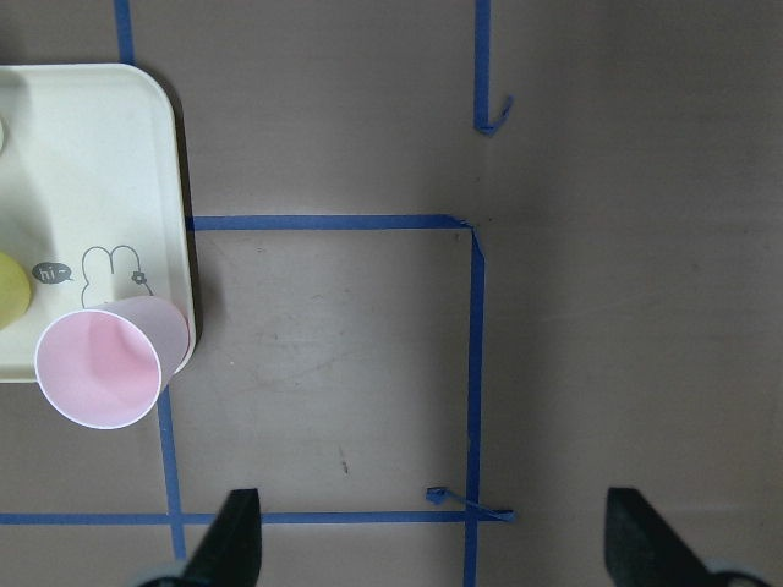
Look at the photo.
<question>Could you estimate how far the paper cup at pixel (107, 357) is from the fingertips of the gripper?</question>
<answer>Distance is 33 centimeters.</answer>
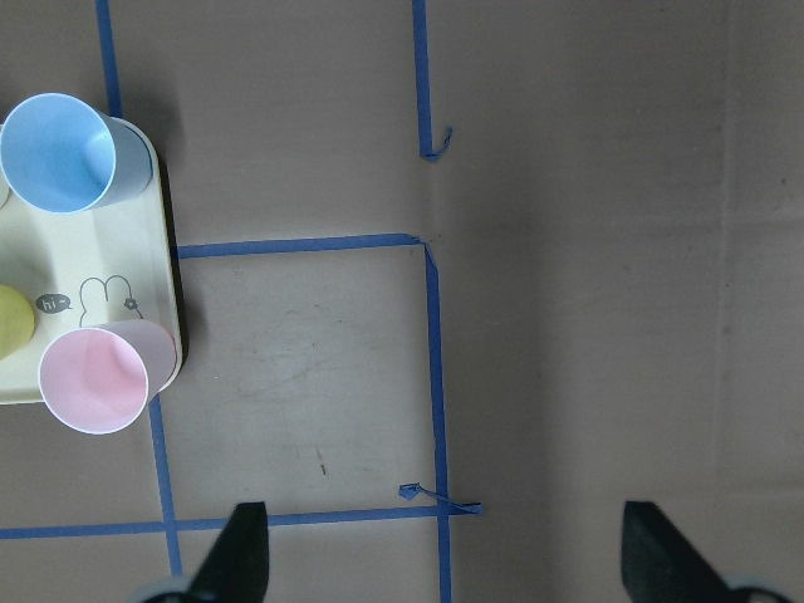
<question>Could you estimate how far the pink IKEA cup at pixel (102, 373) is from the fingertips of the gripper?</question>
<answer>Distance is 40 centimeters.</answer>
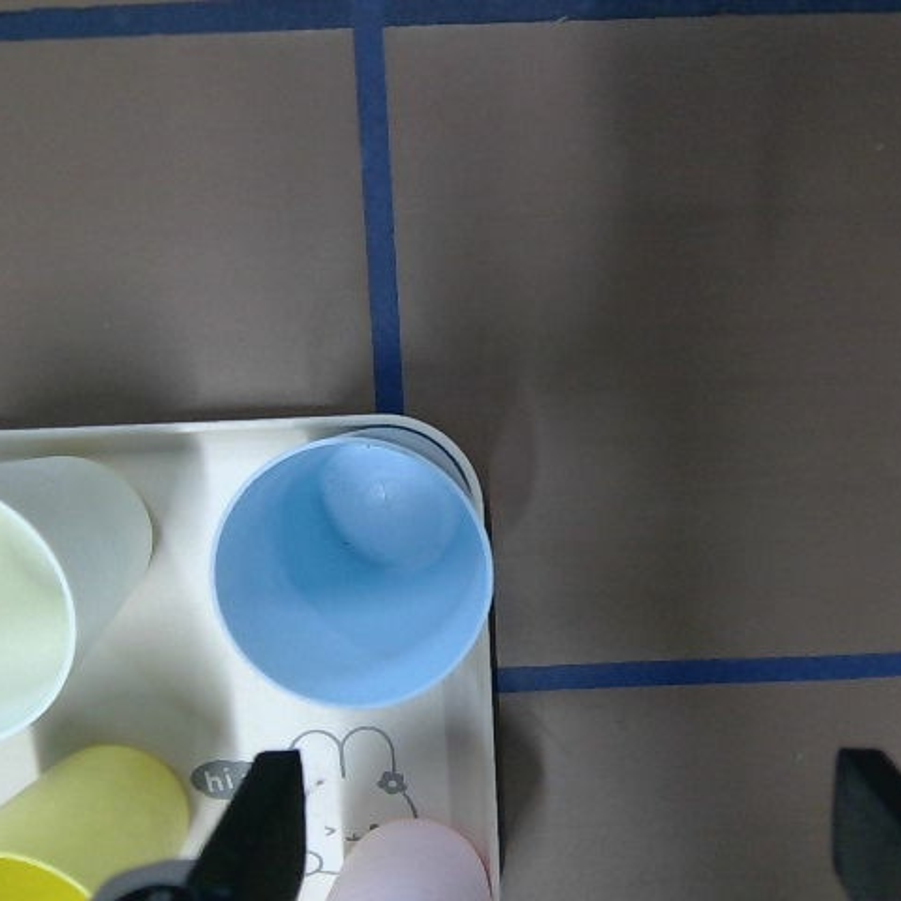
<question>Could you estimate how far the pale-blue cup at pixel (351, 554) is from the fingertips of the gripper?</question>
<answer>Distance is 17 centimeters.</answer>
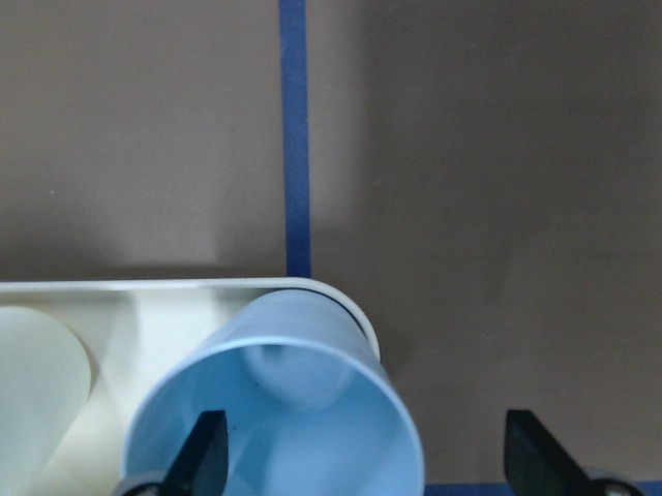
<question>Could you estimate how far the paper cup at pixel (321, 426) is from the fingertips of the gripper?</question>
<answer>Distance is 4 centimeters.</answer>
